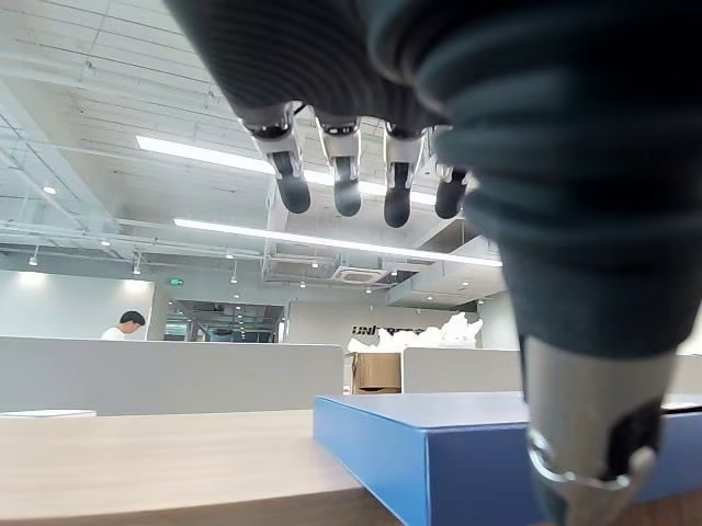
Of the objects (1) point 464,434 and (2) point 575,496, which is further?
(1) point 464,434

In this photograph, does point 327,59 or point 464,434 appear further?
point 464,434

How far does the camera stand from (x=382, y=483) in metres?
0.13

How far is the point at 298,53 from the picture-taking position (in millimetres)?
74

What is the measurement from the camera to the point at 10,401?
0.64m

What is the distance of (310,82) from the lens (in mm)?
83

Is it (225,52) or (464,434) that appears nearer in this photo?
(225,52)

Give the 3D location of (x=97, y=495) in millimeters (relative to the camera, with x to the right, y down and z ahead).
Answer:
(-96, 78, 125)

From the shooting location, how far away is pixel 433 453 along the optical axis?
0.10 metres

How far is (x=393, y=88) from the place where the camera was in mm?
84

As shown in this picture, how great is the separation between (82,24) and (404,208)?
131.34 inches

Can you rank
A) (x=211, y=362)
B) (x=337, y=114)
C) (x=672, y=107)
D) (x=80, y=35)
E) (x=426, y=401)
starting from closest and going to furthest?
(x=672, y=107) → (x=337, y=114) → (x=426, y=401) → (x=211, y=362) → (x=80, y=35)

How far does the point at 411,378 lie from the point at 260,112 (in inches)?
34.47

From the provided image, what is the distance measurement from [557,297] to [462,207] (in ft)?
0.08

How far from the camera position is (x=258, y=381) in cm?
80.6

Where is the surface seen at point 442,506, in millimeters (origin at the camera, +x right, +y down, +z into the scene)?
(24, 65, 101)

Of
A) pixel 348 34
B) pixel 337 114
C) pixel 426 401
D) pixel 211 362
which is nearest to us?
pixel 348 34

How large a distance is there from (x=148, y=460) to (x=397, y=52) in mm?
208

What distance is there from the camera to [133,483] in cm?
14.1

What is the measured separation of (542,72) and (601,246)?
0.03 meters

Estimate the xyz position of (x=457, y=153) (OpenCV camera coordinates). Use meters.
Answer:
(0.017, -0.023, 0.061)

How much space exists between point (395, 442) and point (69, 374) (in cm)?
82.5

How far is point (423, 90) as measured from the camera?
61 millimetres
